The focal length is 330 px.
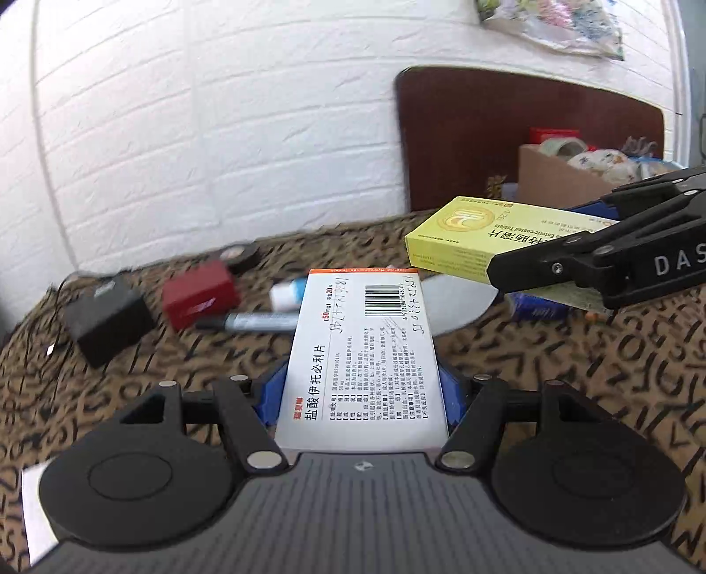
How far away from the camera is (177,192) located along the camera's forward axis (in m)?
0.41

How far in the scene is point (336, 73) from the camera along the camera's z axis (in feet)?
1.31

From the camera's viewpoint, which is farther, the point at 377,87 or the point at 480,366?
the point at 377,87

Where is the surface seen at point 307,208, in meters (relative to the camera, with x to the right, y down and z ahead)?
(-0.083, -0.125, 0.481)

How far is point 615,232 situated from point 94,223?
594mm

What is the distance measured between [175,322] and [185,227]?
225 millimetres

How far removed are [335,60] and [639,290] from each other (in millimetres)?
472

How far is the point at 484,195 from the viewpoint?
521mm

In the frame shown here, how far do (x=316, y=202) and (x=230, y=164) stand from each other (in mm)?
142

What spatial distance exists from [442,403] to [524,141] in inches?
21.56

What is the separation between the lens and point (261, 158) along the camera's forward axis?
429mm

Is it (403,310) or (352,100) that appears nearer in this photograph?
(403,310)

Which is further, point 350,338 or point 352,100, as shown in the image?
point 352,100

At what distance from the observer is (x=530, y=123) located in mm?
479

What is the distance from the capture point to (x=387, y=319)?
0.504 feet

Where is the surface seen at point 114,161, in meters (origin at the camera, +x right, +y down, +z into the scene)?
(-0.366, -0.193, 0.360)

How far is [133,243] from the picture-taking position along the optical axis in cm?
42.4

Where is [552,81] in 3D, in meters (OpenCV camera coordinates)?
(0.346, -0.388, 0.445)

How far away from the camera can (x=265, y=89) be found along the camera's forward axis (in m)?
0.38

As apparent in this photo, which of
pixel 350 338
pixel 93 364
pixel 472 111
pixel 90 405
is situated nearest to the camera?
pixel 350 338

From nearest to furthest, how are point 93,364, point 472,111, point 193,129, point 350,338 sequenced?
point 350,338 < point 93,364 < point 193,129 < point 472,111

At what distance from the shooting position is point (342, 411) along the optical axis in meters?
0.11

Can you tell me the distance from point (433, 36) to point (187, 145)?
0.40 metres
